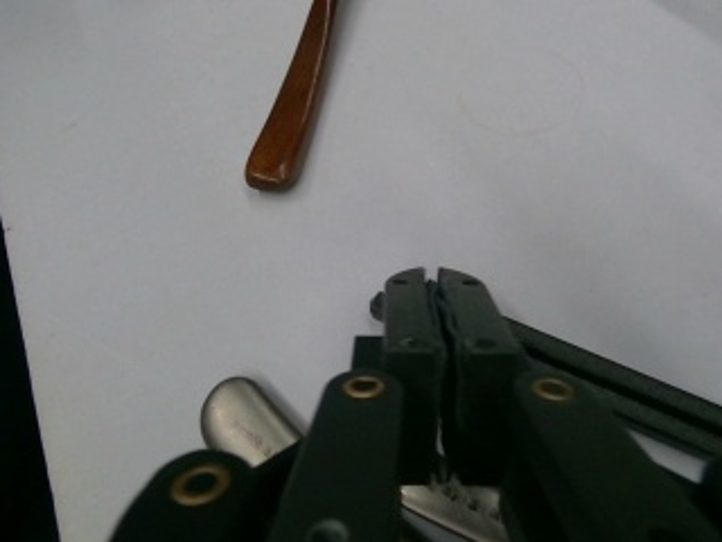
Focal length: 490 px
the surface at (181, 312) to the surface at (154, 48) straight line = 13cm
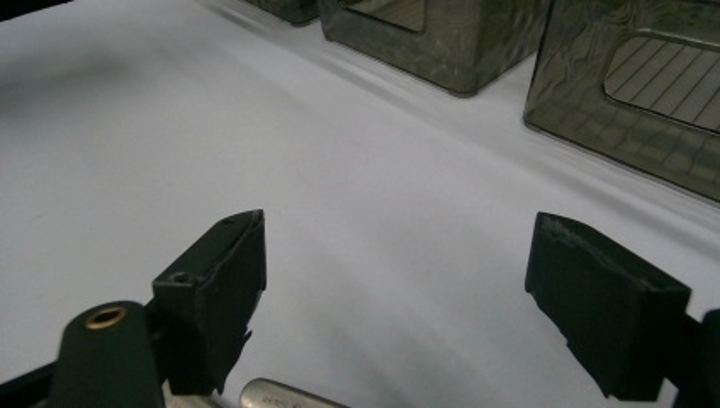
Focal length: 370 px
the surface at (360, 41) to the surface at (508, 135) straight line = 13cm
